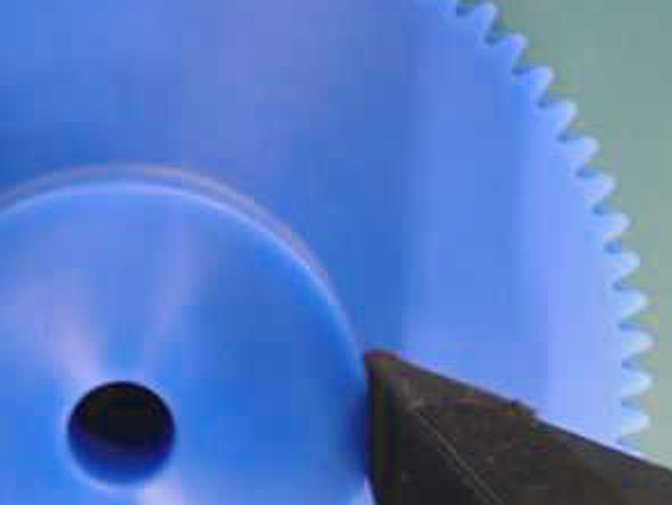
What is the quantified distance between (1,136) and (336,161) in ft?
0.124

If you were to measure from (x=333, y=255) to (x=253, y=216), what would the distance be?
16 millimetres

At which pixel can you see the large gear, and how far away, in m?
(118, 205), 0.151 m

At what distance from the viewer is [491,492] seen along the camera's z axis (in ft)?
0.398

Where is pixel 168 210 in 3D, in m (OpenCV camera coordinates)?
(-0.017, -0.004, 0.152)

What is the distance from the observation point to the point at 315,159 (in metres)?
0.166

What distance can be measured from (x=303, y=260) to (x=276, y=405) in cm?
1.6

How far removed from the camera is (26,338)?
153 millimetres

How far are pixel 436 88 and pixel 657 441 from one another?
2.35 inches

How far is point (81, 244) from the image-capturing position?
0.498 ft

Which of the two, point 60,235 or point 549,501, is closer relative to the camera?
point 549,501

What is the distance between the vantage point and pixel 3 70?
0.160 metres

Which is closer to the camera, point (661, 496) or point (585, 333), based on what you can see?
point (661, 496)

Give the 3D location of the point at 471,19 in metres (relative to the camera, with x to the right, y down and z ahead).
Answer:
(0.015, -0.026, 0.167)

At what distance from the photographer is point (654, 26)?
0.187 metres

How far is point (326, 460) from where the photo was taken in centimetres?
16.0

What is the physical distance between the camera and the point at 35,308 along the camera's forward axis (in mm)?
152
